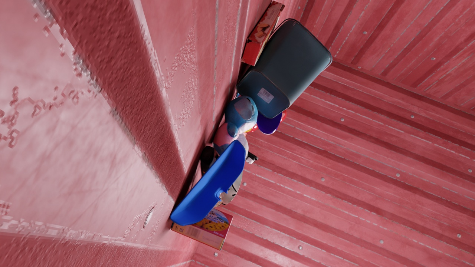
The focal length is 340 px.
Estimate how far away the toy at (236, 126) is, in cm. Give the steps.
Edges: (212, 142), (255, 104)
Real size ≈ 16.8 cm
Size in the image = √((255 - 212)² + (142 - 104)²) = 57 px
Depth = focal length × real size / size in the image = 340 × 16.8 / 57 = 100.2 cm
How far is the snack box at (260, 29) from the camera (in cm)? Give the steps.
Edges: (277, 2), (244, 63)
Real size ≈ 19.7 cm
Size in the image = √((277 - 244)² + (63 - 2)²) = 69 px
Depth = focal length × real size / size in the image = 340 × 19.7 / 69 = 97.1 cm
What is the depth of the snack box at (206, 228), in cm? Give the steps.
Edges: (173, 222), (223, 243)
Real size ≈ 15.2 cm
Size in the image = √((223 - 173)² + (243 - 222)²) = 54 px
Depth = focal length × real size / size in the image = 340 × 15.2 / 54 = 95.7 cm
